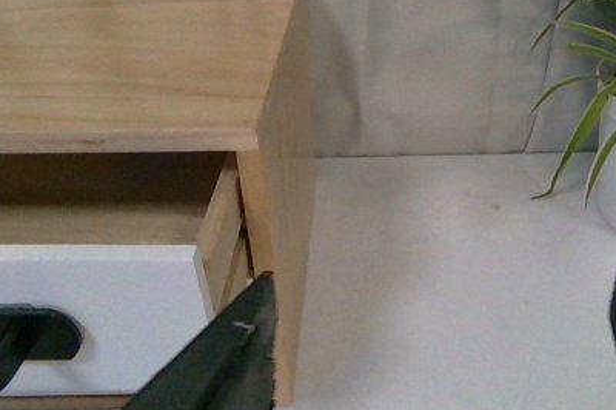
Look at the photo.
- How far sideways, vertically and forward or back is the drawer at column 45, row 298 from the tool tip? A rough figure will do.
- Looks like 142 millimetres left, 102 millimetres down and 103 millimetres forward.
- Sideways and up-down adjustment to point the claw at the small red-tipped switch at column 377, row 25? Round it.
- I can't tell, because I don't see any small red-tipped switch.
